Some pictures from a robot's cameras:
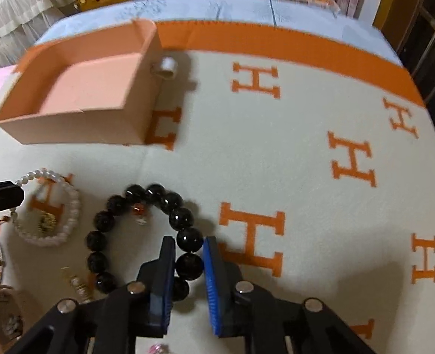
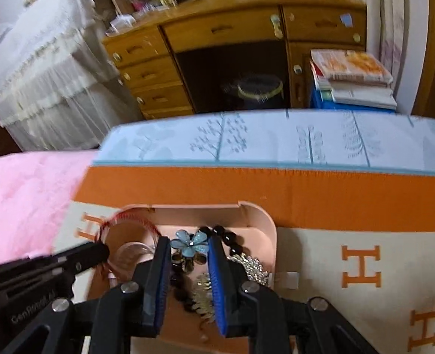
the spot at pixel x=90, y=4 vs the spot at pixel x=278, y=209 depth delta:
56.4 centimetres
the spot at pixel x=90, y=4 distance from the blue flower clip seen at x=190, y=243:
133.1 centimetres
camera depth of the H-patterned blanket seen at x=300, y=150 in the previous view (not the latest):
17.4 centimetres
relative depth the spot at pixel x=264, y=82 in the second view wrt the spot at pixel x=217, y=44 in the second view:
30.9 centimetres
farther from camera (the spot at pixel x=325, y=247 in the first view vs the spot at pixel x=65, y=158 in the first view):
the spot at pixel x=65, y=158 in the first view
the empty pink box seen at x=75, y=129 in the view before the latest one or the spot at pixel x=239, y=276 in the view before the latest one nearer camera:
the spot at pixel x=239, y=276 in the view before the latest one
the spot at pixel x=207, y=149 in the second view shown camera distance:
32.7 centimetres
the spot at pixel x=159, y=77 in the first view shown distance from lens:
19.7 centimetres
